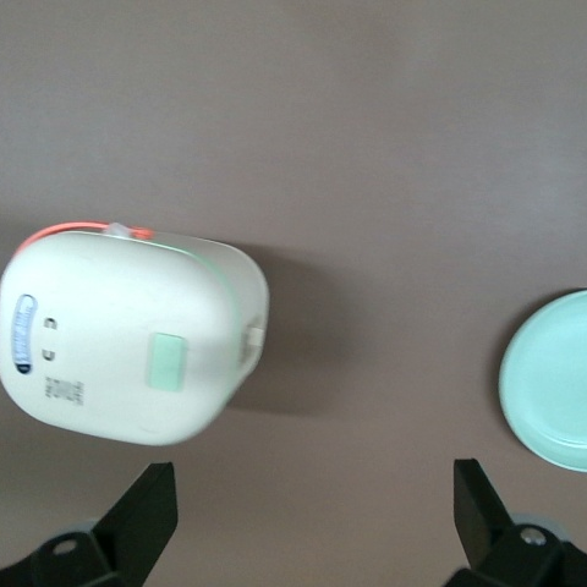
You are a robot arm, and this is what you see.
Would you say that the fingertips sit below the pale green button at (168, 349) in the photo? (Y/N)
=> Y.
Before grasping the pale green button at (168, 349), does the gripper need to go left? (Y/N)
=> Y.
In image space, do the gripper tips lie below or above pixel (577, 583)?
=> Above.
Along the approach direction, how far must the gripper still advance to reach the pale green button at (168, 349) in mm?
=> 197 millimetres.
